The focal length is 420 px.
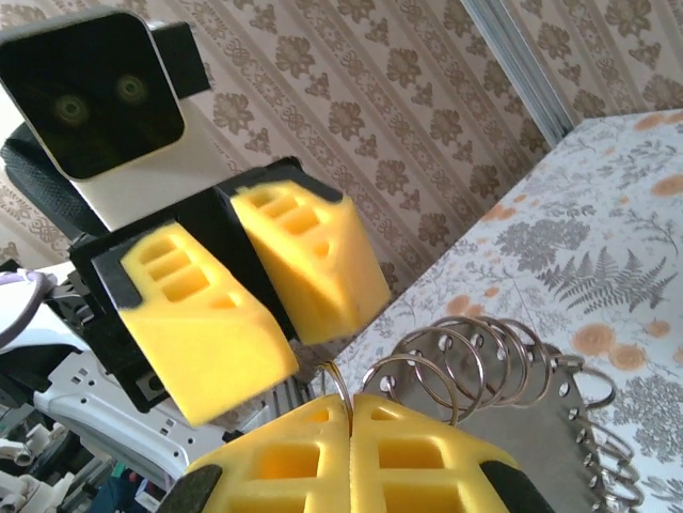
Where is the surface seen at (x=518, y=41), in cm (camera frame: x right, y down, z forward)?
(31.8, -39.3, 75.6)

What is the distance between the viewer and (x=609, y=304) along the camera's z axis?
445 mm

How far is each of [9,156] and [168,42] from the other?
11.0cm

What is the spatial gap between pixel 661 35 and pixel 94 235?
718 mm

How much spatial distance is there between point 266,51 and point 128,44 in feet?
2.06

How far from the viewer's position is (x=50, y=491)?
1.11 meters

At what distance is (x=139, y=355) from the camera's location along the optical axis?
0.480 feet

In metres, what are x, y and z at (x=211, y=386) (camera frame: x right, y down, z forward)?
(-0.030, 0.029, 0.093)

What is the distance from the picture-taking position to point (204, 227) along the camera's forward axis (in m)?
0.15

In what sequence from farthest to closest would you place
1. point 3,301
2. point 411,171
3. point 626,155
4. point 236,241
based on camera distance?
1. point 411,171
2. point 626,155
3. point 3,301
4. point 236,241

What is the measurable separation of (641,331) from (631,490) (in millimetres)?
157

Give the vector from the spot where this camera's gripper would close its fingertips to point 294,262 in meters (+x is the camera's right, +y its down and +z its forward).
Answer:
(-0.014, -0.034, 0.014)

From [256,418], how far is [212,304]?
0.77 metres

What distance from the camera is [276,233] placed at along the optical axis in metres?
0.11

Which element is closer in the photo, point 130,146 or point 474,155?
point 130,146

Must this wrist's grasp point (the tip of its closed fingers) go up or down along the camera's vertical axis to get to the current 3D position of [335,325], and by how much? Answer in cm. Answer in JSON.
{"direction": "up", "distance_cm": 1.8}

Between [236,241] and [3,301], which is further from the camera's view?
[3,301]

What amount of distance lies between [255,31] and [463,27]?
1.233 feet

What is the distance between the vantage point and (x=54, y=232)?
0.68 meters

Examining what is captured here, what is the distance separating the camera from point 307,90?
2.354 feet

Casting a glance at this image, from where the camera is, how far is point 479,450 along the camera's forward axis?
6.6cm

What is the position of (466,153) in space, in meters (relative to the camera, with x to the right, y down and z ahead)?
(0.240, -0.201, 0.815)

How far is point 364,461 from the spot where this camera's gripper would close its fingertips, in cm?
3.0

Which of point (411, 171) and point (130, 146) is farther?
point (411, 171)

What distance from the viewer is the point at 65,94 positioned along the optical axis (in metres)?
0.12

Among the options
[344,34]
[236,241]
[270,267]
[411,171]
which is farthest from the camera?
[411,171]

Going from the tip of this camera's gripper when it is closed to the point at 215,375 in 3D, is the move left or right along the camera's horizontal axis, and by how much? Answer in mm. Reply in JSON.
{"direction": "left", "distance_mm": 30}
